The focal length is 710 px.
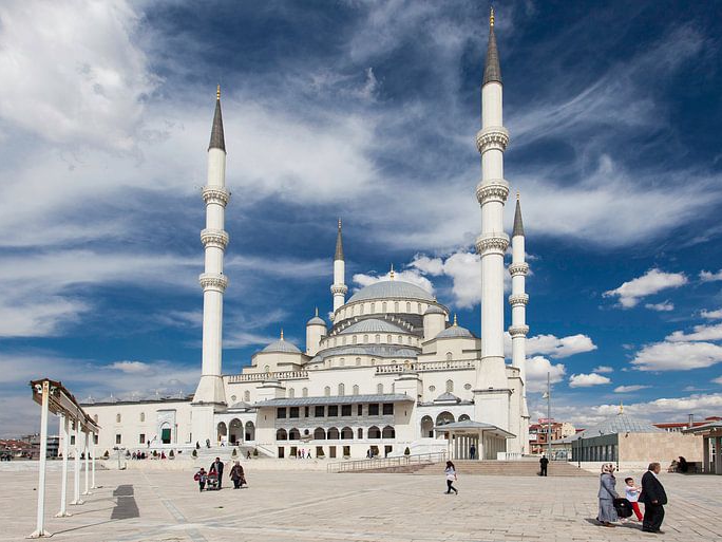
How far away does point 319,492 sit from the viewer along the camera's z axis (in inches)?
876

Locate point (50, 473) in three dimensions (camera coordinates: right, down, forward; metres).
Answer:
(-17.56, 11.46, 40.54)

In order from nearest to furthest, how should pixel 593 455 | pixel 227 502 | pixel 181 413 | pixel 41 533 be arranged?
pixel 41 533 → pixel 227 502 → pixel 593 455 → pixel 181 413

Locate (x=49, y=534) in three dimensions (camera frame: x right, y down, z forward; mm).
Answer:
(-5434, 4584, 12505)

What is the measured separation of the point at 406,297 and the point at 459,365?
752 inches

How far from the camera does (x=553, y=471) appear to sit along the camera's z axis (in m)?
34.3

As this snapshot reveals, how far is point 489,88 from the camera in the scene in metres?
54.0

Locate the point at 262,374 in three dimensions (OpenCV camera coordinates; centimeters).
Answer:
(-892, 938, 6449)

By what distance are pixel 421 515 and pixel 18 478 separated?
29264mm

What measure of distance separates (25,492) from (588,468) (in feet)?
86.1

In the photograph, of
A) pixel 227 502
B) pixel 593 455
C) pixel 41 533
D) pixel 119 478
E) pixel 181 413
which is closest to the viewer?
pixel 41 533

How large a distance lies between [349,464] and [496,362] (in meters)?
14.7

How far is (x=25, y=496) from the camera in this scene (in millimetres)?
22626

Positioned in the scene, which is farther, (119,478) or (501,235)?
(501,235)

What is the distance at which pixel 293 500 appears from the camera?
19.5 metres

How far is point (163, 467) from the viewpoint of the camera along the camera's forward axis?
1800 inches

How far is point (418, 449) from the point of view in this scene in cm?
5203

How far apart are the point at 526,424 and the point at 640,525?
169 feet

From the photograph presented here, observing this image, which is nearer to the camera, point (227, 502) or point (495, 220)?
point (227, 502)

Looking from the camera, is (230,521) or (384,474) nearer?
(230,521)

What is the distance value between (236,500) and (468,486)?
29.3 feet

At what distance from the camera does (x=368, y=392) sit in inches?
2318

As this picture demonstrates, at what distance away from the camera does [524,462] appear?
37.0 metres
